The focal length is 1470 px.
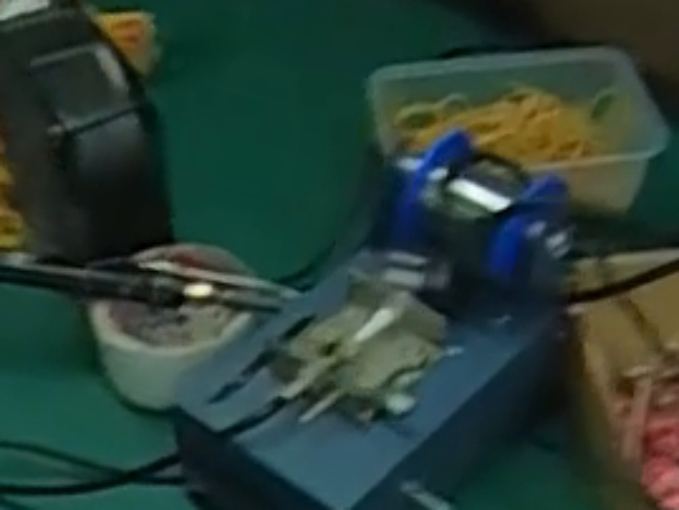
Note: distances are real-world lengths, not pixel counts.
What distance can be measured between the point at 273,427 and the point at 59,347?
18.5 cm

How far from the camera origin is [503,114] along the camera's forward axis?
924 millimetres

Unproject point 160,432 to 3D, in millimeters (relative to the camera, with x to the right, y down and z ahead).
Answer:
(-92, 91, 754)

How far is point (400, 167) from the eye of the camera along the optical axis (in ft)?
2.587

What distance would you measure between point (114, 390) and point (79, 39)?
0.623ft

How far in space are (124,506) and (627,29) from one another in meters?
0.668

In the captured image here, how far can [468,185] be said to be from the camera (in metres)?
0.739

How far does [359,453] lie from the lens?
0.699 meters

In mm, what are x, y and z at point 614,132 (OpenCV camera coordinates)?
(171, -76, 906)

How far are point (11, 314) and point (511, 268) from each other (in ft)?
0.948

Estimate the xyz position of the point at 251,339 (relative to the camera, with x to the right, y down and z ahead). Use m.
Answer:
(-0.046, 0.044, 0.765)

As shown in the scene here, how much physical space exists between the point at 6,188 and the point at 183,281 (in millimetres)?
154

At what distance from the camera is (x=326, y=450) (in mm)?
698

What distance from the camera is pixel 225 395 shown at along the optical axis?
0.722m

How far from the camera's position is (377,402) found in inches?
27.42

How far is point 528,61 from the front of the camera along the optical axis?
0.941m

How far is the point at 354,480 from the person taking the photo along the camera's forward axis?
2.293ft

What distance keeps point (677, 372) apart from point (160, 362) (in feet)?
0.885
